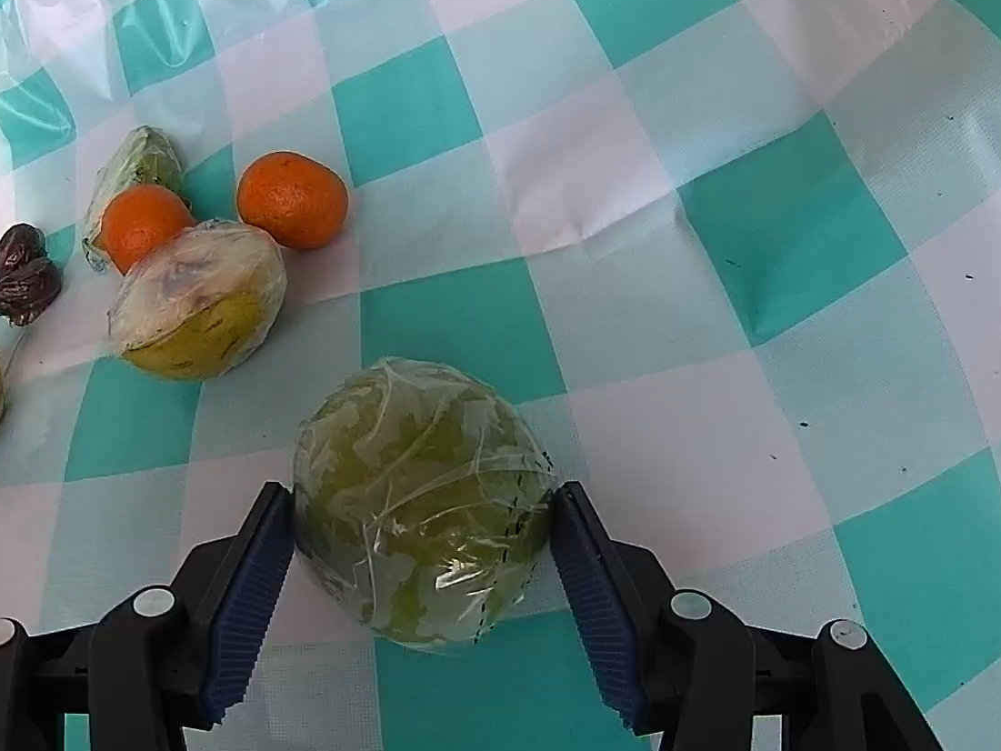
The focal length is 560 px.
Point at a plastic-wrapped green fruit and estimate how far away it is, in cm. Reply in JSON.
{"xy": [425, 485], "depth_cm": 9.6}
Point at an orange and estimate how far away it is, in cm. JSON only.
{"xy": [288, 195], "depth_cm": 17.9}
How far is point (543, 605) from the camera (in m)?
0.112
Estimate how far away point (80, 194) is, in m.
0.270
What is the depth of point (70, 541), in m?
0.147
